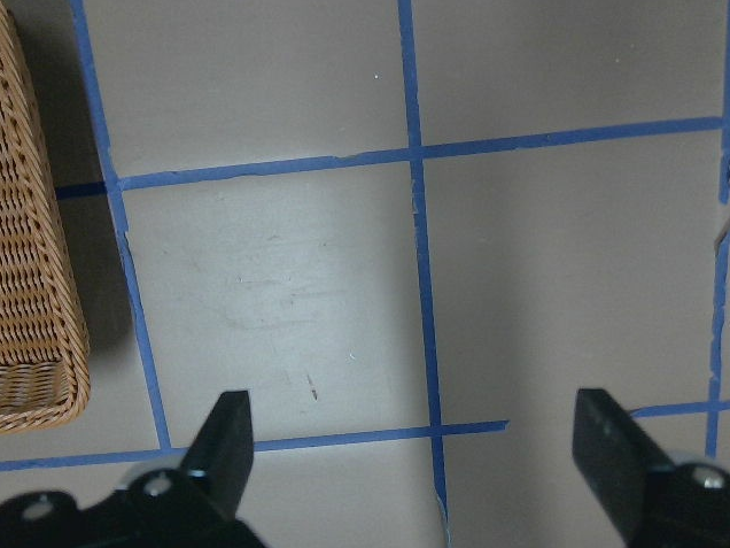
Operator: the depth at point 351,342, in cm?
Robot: 45.0 centimeters
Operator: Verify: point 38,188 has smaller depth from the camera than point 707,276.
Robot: yes
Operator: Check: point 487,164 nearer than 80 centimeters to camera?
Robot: yes
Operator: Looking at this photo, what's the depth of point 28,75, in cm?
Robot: 38.1 centimeters
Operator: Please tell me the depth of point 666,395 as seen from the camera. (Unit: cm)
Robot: 45.4 centimeters
